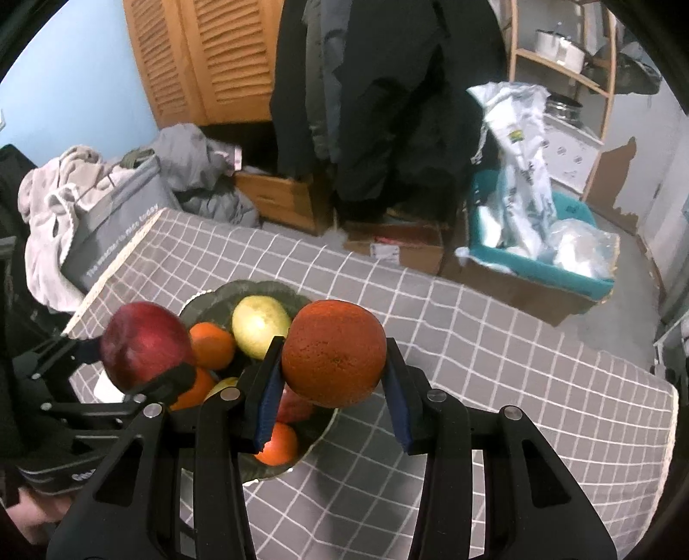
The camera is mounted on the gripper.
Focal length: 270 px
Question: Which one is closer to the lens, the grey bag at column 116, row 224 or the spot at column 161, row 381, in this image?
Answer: spot at column 161, row 381

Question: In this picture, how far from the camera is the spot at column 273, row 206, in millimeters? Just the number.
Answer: 892

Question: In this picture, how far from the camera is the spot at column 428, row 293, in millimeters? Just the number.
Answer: 312

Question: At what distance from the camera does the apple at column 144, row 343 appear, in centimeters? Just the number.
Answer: 12.5

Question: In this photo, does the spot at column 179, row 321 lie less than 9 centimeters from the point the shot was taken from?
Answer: No

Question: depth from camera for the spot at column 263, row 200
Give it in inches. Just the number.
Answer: 35.3

